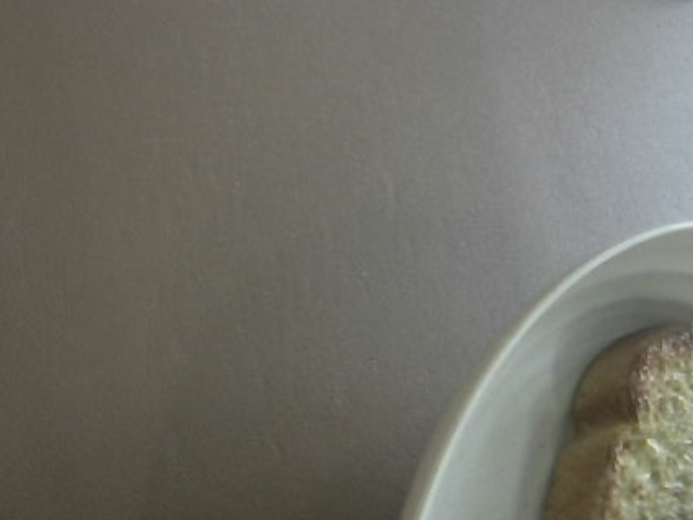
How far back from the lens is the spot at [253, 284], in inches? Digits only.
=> 8.6
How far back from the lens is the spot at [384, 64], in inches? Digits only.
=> 10.4
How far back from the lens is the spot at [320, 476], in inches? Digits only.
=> 8.2
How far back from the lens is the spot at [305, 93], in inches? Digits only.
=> 9.7
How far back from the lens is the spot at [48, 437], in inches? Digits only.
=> 7.2
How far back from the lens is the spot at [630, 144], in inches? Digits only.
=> 12.1
